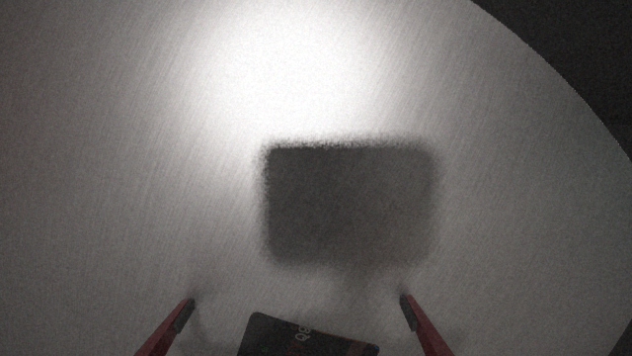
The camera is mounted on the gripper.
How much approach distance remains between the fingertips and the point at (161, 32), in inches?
0.2 inches
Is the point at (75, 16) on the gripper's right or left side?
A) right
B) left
B)
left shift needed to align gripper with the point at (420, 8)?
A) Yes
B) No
B)
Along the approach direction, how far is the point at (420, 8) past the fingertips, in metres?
0.005 metres
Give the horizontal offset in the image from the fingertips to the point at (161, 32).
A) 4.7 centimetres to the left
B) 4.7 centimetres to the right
A)
